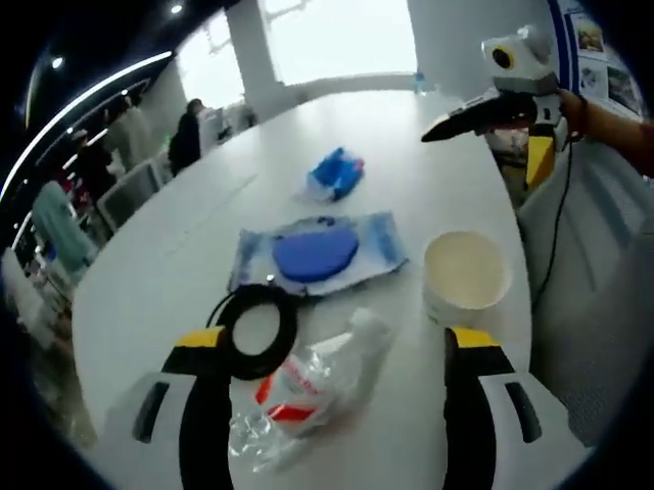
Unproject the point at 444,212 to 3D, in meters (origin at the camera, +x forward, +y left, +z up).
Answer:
(0.287, -0.159, 0.040)

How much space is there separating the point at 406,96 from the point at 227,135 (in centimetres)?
193.5

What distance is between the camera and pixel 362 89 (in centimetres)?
194.3

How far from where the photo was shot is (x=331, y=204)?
34.8cm

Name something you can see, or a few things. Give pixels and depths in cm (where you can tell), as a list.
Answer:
- crushed clear bottle (307,393)
- black cable coil (258,328)
- white paper cup (466,274)
- small blue packet (335,174): 38.6 cm

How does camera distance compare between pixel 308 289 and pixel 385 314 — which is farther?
pixel 308 289

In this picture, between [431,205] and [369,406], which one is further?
[431,205]

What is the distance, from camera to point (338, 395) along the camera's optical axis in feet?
0.391

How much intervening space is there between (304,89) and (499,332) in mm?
2835

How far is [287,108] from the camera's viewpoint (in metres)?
1.399

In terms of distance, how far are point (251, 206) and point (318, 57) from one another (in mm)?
2500

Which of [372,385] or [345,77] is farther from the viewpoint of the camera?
[345,77]

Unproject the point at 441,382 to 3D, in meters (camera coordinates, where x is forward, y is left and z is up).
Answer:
(0.138, -0.091, -0.121)

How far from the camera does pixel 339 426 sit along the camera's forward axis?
128 mm

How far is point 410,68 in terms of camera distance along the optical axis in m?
1.591

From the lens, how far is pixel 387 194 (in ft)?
1.127

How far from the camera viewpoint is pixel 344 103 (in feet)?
3.698

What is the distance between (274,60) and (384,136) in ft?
8.594
